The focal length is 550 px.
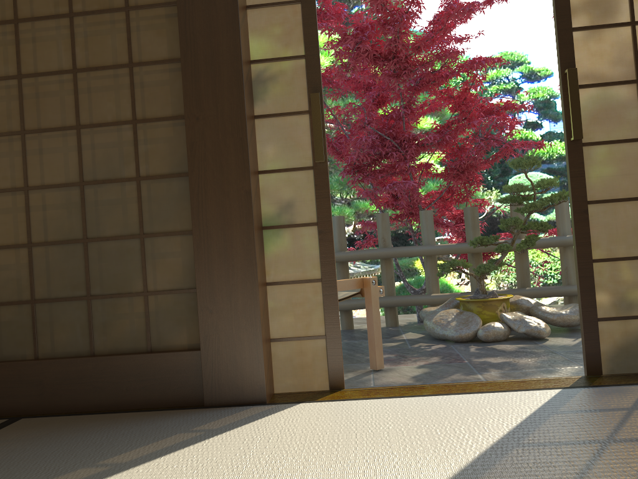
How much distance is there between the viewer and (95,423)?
213cm

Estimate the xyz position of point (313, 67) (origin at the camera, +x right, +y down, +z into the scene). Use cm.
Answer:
(-3, -77, 246)

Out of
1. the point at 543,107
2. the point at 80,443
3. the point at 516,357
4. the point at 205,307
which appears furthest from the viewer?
the point at 543,107

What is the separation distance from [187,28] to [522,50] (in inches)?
291

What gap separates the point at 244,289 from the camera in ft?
7.43

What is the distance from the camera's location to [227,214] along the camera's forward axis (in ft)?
7.47

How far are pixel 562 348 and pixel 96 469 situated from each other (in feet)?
9.27

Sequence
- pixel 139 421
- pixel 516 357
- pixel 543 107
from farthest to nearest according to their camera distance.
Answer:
pixel 543 107 → pixel 516 357 → pixel 139 421

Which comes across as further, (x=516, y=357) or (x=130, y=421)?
(x=516, y=357)

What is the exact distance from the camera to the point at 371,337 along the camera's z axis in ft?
10.5

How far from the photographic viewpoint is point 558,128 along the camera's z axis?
828 centimetres

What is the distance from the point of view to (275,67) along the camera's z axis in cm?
248

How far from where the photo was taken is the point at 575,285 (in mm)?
4777

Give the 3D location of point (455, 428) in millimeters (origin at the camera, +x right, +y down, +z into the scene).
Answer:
(435, 602, 1765)

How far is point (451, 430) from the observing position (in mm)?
1745

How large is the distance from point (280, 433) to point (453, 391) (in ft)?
2.56

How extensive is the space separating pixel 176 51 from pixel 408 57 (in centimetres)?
293

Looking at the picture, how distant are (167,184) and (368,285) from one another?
1.34m

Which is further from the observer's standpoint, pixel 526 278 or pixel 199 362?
pixel 526 278

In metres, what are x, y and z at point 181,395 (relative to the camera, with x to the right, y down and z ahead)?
(-0.58, 0.66, 2.32)

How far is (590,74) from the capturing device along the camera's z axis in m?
2.38

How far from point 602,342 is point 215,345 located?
1630 mm
